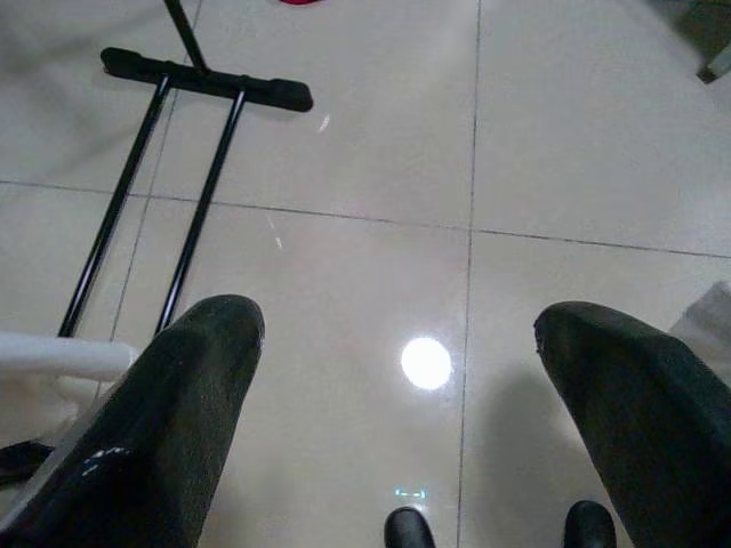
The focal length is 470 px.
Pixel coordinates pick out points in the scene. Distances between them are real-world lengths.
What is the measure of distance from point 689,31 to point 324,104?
75.0 centimetres

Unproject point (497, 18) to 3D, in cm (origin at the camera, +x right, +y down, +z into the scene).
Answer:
(26.2, -51.8, 92.2)

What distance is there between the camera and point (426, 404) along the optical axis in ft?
2.386

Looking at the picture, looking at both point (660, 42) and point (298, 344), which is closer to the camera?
point (298, 344)

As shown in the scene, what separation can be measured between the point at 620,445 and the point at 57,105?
3.479 ft

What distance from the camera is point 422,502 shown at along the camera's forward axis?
689 millimetres

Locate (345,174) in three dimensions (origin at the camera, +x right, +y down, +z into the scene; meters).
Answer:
(-0.040, -0.183, 0.832)

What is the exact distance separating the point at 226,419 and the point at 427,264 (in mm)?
719

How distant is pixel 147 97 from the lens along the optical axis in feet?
2.807

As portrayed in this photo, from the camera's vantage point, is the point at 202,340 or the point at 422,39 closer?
the point at 202,340

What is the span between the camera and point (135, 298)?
29.92 inches

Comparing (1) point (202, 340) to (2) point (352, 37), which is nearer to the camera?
(1) point (202, 340)

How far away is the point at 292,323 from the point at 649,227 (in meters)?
0.655

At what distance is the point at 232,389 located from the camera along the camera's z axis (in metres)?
0.088

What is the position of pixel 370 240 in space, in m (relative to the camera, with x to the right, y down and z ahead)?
(0.005, -0.061, 0.801)

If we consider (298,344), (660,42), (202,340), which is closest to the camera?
(202,340)

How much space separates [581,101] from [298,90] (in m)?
0.540

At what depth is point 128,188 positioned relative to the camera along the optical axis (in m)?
0.812

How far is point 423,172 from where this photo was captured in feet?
2.743

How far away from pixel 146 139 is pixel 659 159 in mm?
950

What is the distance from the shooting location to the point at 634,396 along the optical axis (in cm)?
7.1

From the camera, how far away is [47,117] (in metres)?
0.856

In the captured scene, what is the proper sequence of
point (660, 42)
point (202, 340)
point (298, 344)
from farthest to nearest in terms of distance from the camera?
point (660, 42)
point (298, 344)
point (202, 340)
